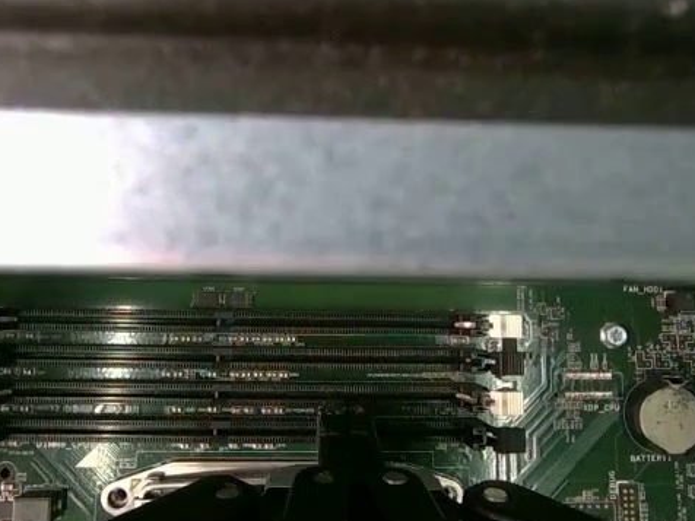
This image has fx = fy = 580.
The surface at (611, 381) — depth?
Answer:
183 mm
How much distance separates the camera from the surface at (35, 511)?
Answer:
155 mm
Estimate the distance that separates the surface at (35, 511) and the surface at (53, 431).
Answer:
21 mm
